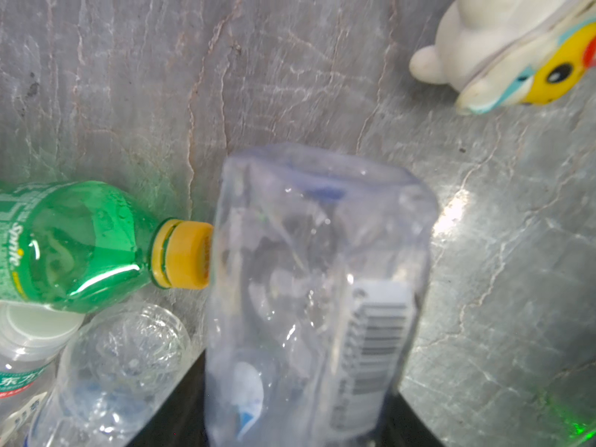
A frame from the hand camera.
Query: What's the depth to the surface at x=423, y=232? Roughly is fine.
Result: The surface at x=423, y=232 sits about 13 cm away.
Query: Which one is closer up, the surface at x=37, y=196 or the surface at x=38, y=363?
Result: The surface at x=37, y=196 is the nearer one.
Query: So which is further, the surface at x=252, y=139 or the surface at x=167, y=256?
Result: Farther: the surface at x=252, y=139
